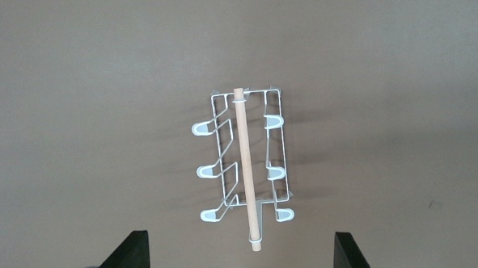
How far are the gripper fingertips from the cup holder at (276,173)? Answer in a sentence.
Measured at the fingertips, my distance to the cup holder at (276,173) is 31.4 cm.
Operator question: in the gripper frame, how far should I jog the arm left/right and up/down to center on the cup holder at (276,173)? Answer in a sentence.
In the gripper's own frame, pointing the fingers straight at the cup holder at (276,173) calls for a shift of 3.2 cm to the right and 2.8 cm down.
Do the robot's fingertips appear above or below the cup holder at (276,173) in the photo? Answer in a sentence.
The robot's fingertips appear below the cup holder at (276,173) in the photo.
